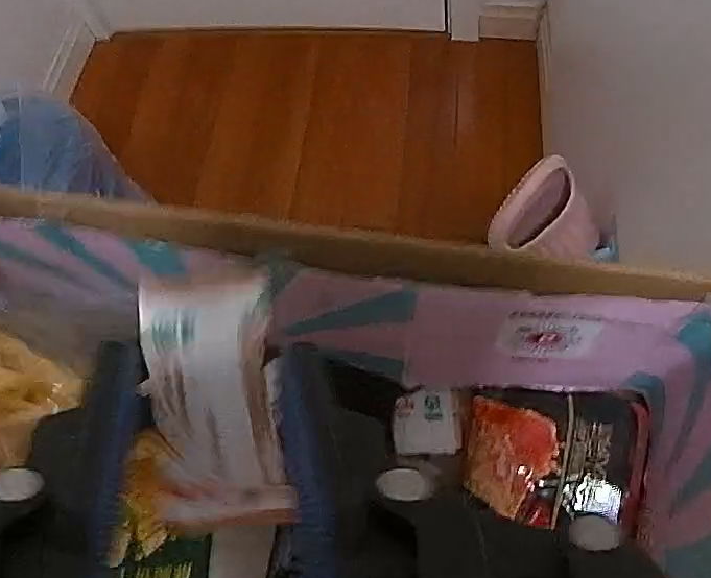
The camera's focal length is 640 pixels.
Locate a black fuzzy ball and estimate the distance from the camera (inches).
not in this picture
